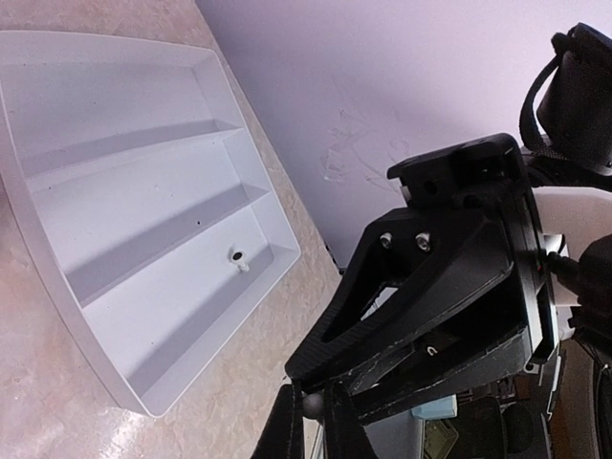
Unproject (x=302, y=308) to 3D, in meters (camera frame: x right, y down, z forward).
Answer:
(-0.006, 0.103, 0.437)

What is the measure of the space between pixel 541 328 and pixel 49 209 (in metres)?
0.280

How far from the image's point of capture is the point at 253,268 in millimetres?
363

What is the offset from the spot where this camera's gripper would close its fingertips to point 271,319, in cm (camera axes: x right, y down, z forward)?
(-4.2, 5.0, 27.6)

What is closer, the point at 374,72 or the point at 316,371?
the point at 316,371

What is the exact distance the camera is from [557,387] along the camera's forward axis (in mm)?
547

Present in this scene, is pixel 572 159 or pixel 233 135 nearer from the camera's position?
pixel 572 159

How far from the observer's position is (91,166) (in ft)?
0.675

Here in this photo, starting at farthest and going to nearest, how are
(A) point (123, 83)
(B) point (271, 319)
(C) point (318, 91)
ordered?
(C) point (318, 91) > (B) point (271, 319) > (A) point (123, 83)

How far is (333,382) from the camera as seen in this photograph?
0.295 ft

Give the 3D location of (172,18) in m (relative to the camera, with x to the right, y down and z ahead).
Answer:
(-0.169, -0.266, 0.344)

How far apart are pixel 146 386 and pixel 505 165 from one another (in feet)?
0.820

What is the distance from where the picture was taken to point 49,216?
0.576 feet

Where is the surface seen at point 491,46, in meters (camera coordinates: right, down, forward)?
(0.279, -0.278, 0.406)

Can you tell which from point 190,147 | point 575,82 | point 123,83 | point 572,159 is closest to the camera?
point 575,82

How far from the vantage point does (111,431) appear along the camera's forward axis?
167mm

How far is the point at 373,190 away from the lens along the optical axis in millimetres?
583

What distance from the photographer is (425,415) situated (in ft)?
2.385

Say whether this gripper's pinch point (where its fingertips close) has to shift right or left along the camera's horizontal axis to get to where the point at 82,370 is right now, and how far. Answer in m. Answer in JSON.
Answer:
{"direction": "left", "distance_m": 0.143}

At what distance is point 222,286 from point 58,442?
8.03 inches

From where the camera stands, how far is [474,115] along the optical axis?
46.8cm

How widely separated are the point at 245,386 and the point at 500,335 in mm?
262

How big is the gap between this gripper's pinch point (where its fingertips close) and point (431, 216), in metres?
0.071

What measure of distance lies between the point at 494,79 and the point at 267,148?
36.9 centimetres

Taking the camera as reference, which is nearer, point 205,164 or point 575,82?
point 575,82

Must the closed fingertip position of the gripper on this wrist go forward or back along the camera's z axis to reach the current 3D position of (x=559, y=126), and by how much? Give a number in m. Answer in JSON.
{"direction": "forward", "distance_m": 0.031}

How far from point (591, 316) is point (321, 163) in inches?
20.80
